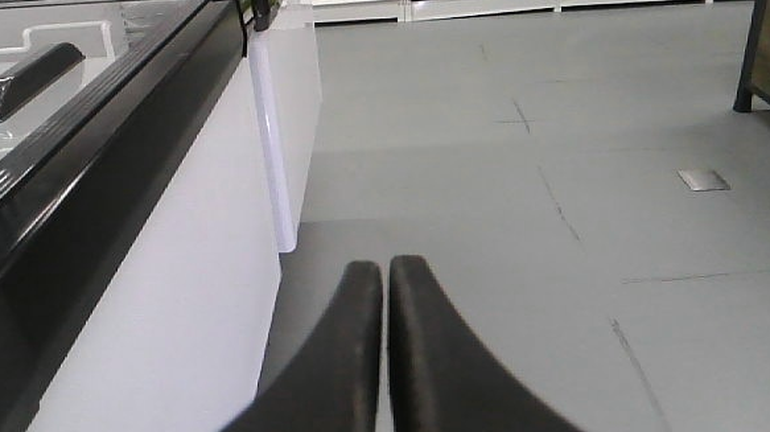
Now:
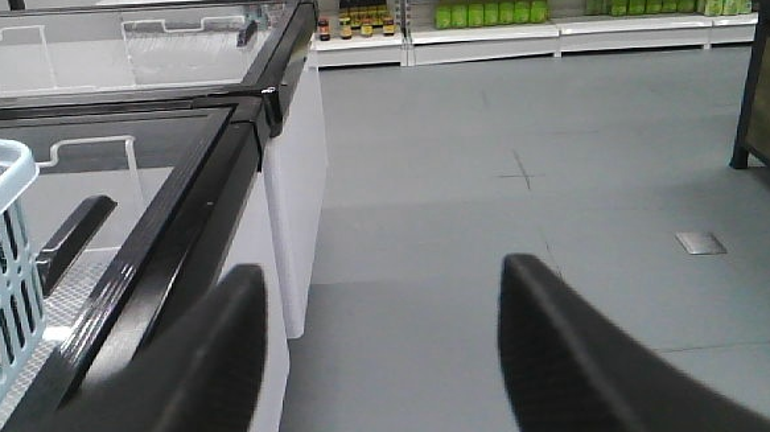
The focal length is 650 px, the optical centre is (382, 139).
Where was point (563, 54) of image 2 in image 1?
[563, 9]
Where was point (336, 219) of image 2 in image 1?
[331, 162]
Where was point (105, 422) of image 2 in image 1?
on the gripper
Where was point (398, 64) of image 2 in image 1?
[395, 19]
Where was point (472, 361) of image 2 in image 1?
[469, 290]
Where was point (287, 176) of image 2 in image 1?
[276, 79]
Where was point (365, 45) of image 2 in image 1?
[361, 0]
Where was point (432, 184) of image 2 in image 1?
[429, 129]
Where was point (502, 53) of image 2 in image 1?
[501, 8]
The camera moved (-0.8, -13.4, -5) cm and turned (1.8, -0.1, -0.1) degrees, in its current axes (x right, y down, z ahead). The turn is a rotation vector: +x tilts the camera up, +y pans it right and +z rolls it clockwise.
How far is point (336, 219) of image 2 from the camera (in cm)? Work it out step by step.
In image 1: (331, 162)
Lens distortion: small
With the camera's turn undone = (331, 162) rotated by (-1.8, 0.1, 0.1) degrees = (332, 182)
Parallax in y = 182 − 219 = -37 px
Pixels from centre = 182 − 139 = 43 px
Depth = (focal length × move down − pixels from centre × move ahead) / parallax = (650 × (-13.4) − 43 × (-5)) / (-37) = (-8710 − (-215)) / (-37) = -8495 / (-37) = 229.6 cm
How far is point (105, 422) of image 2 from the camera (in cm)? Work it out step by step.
In image 1: it moves with the camera, so can't triangulate
Depth by eye ≈ 6.8 cm
